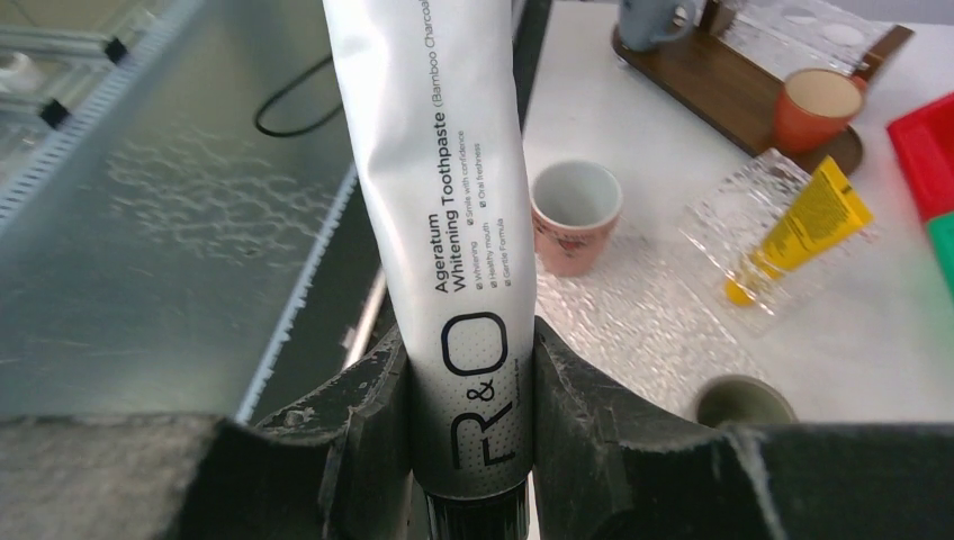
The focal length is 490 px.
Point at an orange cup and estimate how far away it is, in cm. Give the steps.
Location: (819, 104)
Edges: (815, 148), (824, 70)
Size in the image = √((824 − 815)² + (148 − 70)²) = 79 px
Actual size ≈ 6.9 cm
Depth = focal length × actual size ÷ size in the image = 490 × 6.9 ÷ 79 = 42.8 cm
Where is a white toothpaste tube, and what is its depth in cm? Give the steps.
Location: (422, 51)
Edges: (384, 273), (533, 258)
Size in the image = √((533 − 384)² + (273 − 258)²) = 150 px
Actual size ≈ 3.4 cm
Depth = focal length × actual size ÷ size in the image = 490 × 3.4 ÷ 150 = 11.1 cm
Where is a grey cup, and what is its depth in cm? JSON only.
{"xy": [640, 27], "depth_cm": 51.7}
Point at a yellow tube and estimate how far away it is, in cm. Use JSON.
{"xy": [829, 214], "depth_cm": 28.9}
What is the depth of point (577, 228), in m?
0.343
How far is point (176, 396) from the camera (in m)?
0.386
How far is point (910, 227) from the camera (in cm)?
43.3
